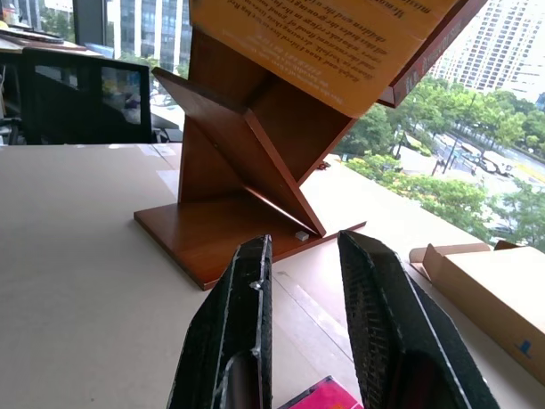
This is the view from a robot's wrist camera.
1. what is distance of the spot at pixel (355, 292) to the camera
[cm]
Its depth is about 8.3 centimetres.
2. Which would the camera see as farther away: the spot at pixel (194, 278) or the book at pixel (321, 36)?
The spot at pixel (194, 278) is the more distant one.
3. Say how far the book at pixel (321, 36) is from the spot at pixel (139, 239). [cm]
About 30.0 centimetres, straight-line.
